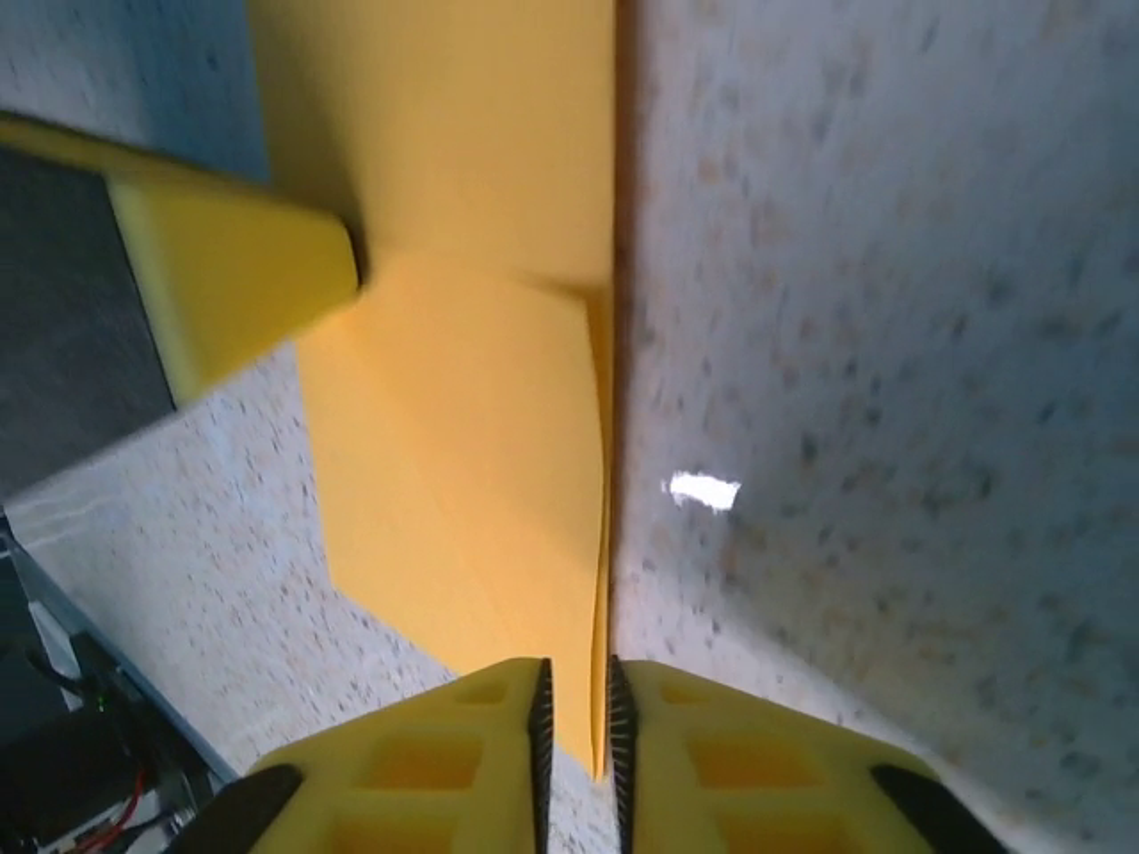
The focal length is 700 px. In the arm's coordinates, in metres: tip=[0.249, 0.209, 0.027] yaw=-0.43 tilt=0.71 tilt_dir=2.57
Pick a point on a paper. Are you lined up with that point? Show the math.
Paper: at (445, 123)
Going straight down, the gripper lands at: (672, 616)
Offset right in the image: about -0.044 m
Offset up in the image: about 0.071 m
Image right, in the arm's axes = (cos(yaw), sin(yaw)) = (cos(-0.43), sin(-0.43)) = (0.909, -0.417)
Image up, in the arm's axes = (-sin(yaw), cos(yaw)) = (0.417, 0.909)
Move = offset right * image right + offset up * image up = -0.044 * (0.909, -0.417) + 0.071 * (0.417, 0.909) = (-0.010, 0.083) m
New position = tip + move = (0.249, 0.209) + (-0.010, 0.083) = (0.239, 0.292) m
Distance to move = sqrt((-0.010)^2 + 0.083^2) = 0.084 m
Lined up (within 0.02 m)? 0.084 >= 0.02, so no
